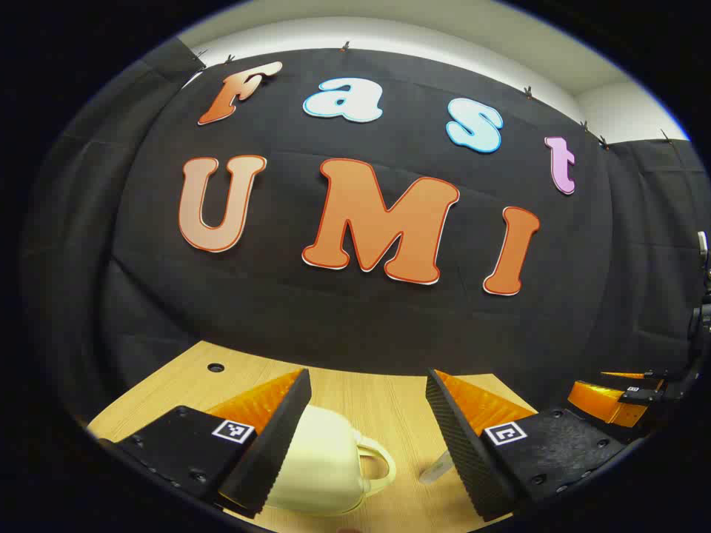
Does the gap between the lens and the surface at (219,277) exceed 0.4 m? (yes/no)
Yes.
